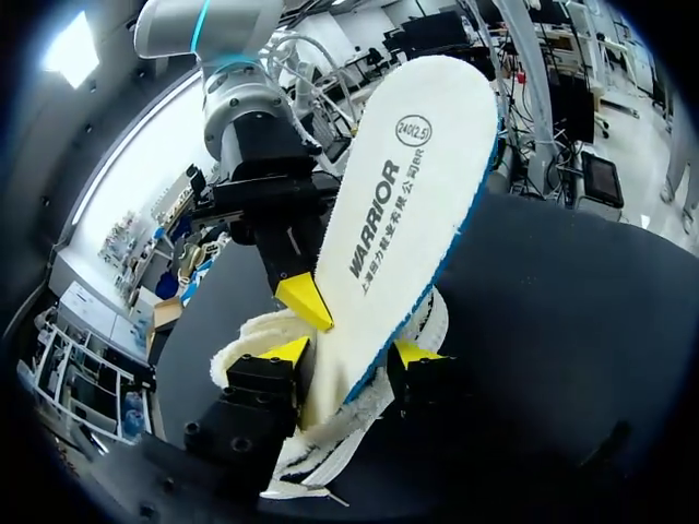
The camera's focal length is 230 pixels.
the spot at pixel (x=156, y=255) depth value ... 310.8 centimetres.
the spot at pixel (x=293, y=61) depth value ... 106.5 centimetres.
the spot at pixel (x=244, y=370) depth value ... 7.6 centimetres.
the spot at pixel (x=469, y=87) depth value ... 4.0 centimetres.
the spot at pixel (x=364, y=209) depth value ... 8.6 centimetres.
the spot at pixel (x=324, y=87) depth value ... 183.9 centimetres.
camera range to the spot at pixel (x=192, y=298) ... 48.5 centimetres.
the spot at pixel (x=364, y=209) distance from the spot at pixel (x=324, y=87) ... 242.4 centimetres.
